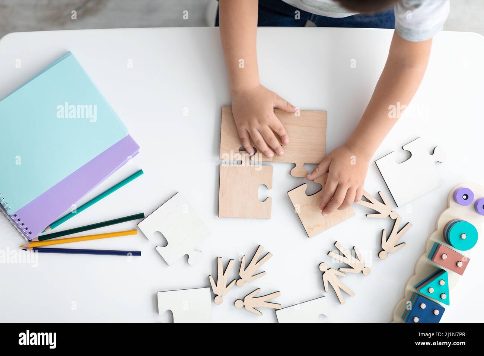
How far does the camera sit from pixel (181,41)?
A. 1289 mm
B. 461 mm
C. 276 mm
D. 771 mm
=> D.
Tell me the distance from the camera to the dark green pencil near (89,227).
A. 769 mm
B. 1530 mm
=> A.
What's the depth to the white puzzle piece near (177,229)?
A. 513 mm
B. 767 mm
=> B.
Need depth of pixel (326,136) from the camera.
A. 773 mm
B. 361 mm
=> A.
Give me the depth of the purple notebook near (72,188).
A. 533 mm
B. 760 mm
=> B.
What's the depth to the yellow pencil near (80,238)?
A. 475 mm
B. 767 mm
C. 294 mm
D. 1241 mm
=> B.
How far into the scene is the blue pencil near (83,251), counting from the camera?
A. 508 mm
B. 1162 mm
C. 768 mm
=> C.
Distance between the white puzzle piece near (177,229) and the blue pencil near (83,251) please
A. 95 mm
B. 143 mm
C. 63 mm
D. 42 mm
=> B.
